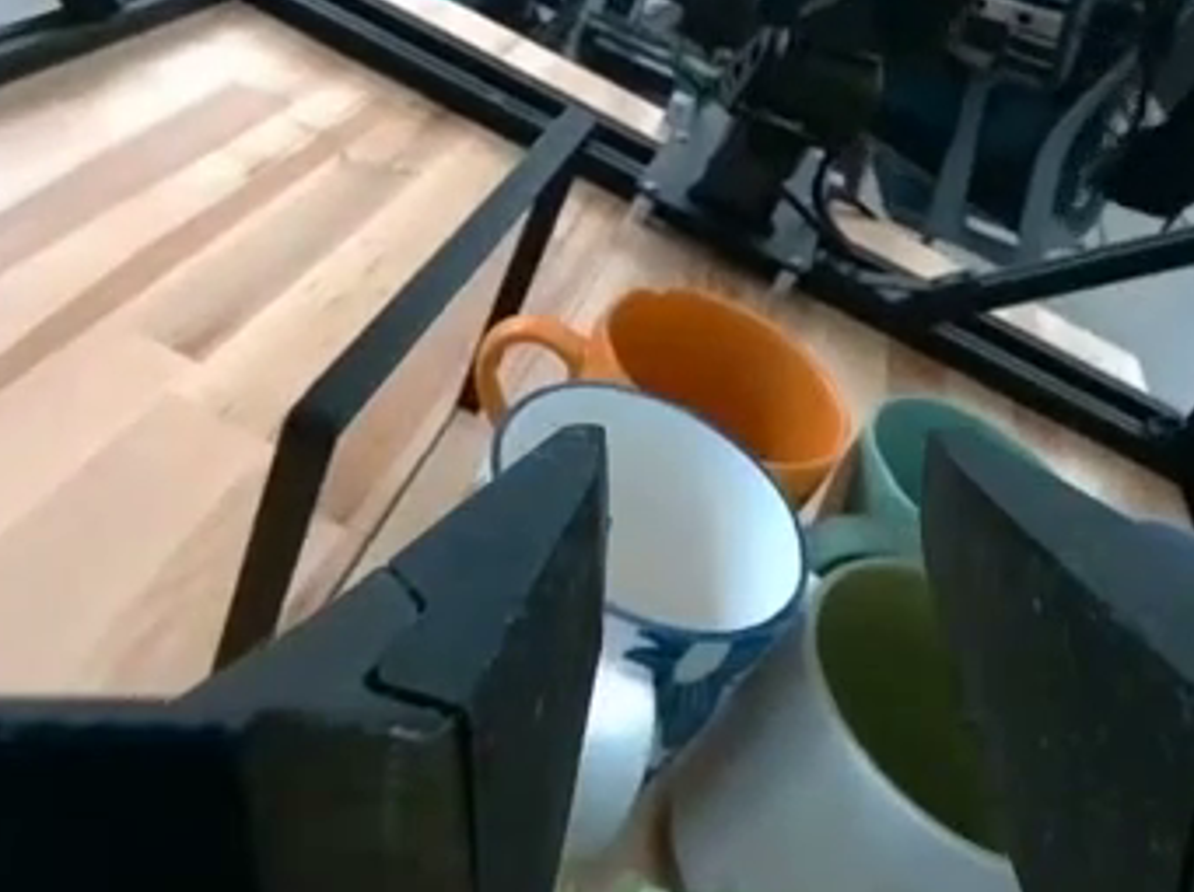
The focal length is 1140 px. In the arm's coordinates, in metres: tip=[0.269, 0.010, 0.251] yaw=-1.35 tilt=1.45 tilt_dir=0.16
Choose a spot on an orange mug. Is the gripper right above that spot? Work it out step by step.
Orange mug: pixel (719, 376)
Spot straight below the gripper: below the picture
Offset right in the picture: about 0.065 m
Offset up in the picture: about 0.253 m
Picture right, in the arm's axes = (cos(yaw), sin(yaw)) = (cos(-1.35), sin(-1.35)) = (0.219, -0.976)
Picture up, in the arm's axes = (-sin(yaw), cos(yaw)) = (0.976, 0.219)
Move = offset right * picture right + offset up * picture up = 0.065 * (0.219, -0.976) + 0.253 * (0.976, 0.219) = (0.261, -0.008) m
Target = tip + move = (0.269, 0.010) + (0.261, -0.008) = (0.530, 0.002) m
Length of the move = sqrt(0.261^2 + (-0.008)^2) = 0.261 m
Lined up (within 0.02 m)? 0.261 >= 0.02, so no
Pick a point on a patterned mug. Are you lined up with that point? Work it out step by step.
Patterned mug: pixel (688, 515)
Spot straight below the gripper: below the picture
Offset right in the picture: about 0.047 m
Offset up in the picture: about 0.153 m
Picture right, in the arm's axes = (cos(yaw), sin(yaw)) = (cos(-1.35), sin(-1.35)) = (0.219, -0.976)
Picture up, in the arm's axes = (-sin(yaw), cos(yaw)) = (0.976, 0.219)
Move = offset right * picture right + offset up * picture up = 0.047 * (0.219, -0.976) + 0.153 * (0.976, 0.219) = (0.160, -0.012) m
Target = tip + move = (0.269, 0.010) + (0.160, -0.012) = (0.429, -0.002) m
Length of the move = sqrt(0.160^2 + (-0.012)^2) = 0.160 m
Lined up (within 0.02 m)? 0.160 >= 0.02, so no
